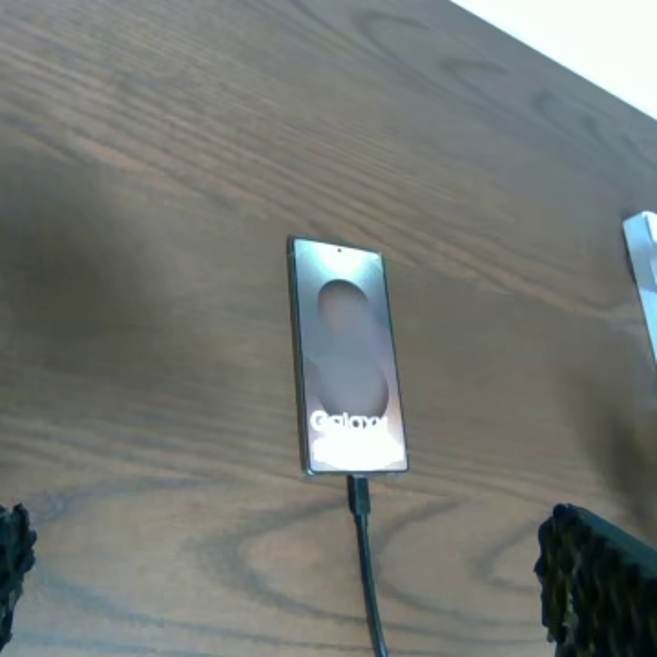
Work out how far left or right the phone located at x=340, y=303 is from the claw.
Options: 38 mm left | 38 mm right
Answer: 38 mm right
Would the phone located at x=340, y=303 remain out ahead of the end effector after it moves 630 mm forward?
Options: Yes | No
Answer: No
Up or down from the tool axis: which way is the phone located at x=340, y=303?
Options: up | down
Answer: down
